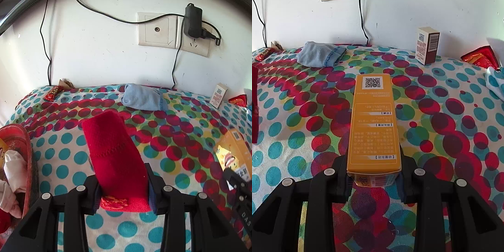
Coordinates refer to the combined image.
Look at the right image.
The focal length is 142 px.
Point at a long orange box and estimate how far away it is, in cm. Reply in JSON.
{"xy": [373, 123], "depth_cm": 9.0}
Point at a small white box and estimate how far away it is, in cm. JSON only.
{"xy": [428, 45], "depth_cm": 20.0}
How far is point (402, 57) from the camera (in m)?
0.251
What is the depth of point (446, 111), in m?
0.161
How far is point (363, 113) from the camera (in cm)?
9.4
